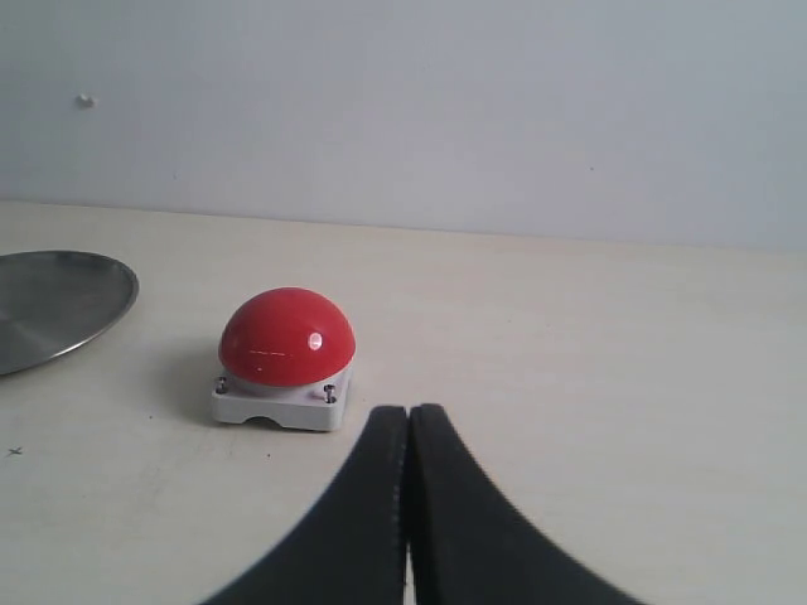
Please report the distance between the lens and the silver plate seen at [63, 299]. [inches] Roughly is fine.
21 inches.
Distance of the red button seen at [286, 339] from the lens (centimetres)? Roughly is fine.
39 centimetres.
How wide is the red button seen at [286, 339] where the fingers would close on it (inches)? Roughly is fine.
3 inches.
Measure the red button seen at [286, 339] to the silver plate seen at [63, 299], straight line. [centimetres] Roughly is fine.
27 centimetres.
